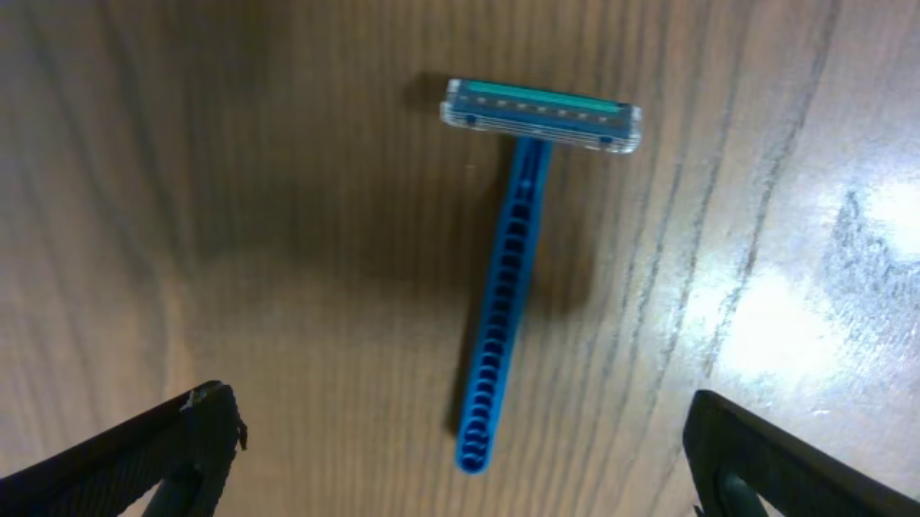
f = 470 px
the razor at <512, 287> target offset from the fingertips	1.5 cm right; 1.0 cm up; 4.1 cm forward
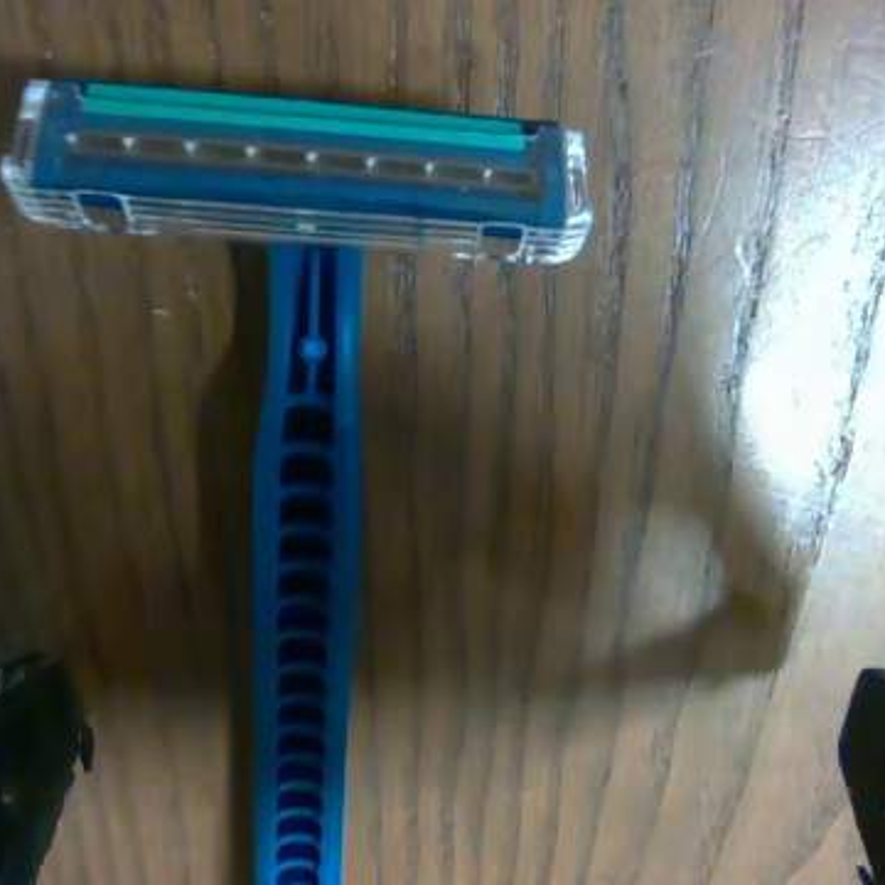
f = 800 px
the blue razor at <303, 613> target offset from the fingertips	1.6 cm left; 1.7 cm up; 0.0 cm forward
